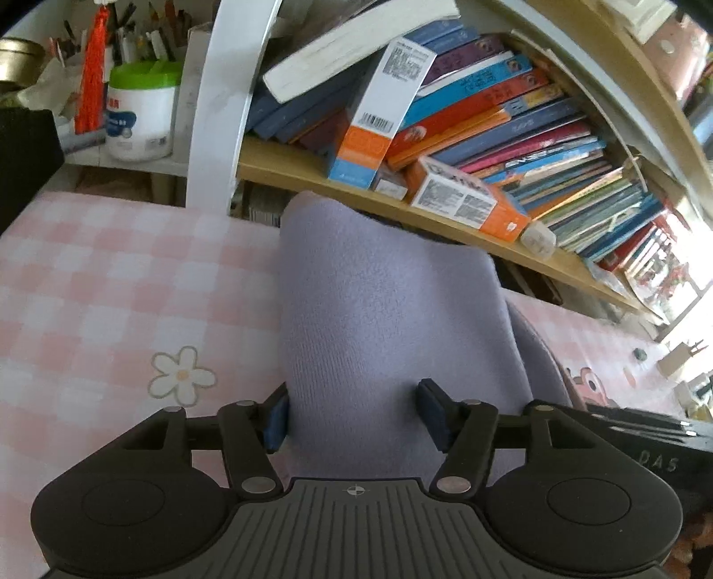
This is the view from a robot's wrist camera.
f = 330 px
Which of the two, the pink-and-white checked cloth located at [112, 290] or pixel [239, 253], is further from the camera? Pixel [239, 253], it's more distant.
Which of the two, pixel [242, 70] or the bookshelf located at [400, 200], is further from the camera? The bookshelf located at [400, 200], it's more distant.
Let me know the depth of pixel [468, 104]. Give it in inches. Around 11.4 inches.
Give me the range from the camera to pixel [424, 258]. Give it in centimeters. 19.7 centimeters.
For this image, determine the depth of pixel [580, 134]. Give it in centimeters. That's 30.1 centimeters.
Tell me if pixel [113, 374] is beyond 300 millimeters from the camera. nope
